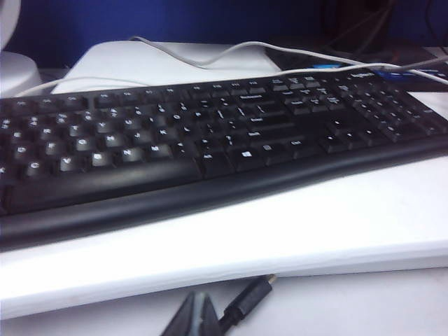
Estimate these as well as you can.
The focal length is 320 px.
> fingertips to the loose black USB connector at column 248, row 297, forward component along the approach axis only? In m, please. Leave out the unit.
0.064
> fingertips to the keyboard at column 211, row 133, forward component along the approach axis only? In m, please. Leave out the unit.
0.162
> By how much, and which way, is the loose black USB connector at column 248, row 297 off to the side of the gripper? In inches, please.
0.8 right
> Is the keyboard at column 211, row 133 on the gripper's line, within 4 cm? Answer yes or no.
Yes
